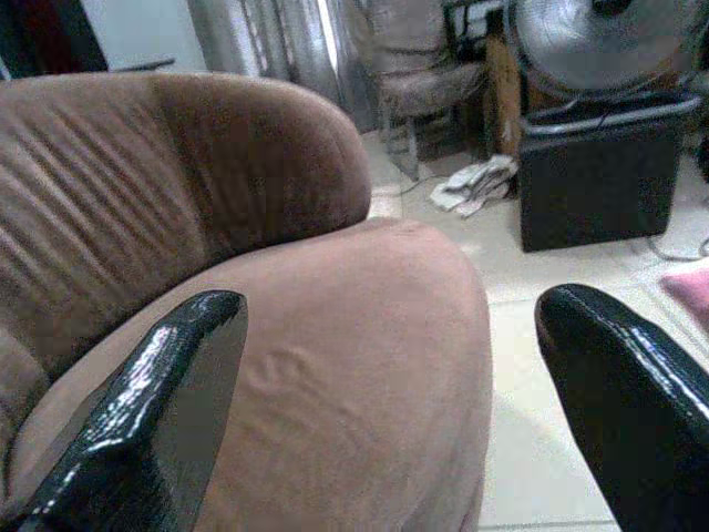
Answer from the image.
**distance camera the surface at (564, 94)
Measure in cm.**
117.0 cm

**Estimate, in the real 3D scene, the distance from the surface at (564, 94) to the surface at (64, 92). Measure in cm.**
110.8 cm

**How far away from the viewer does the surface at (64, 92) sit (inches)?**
27.0 in

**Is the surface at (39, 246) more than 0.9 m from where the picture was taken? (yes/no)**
no

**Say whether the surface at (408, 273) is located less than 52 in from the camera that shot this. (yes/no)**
yes

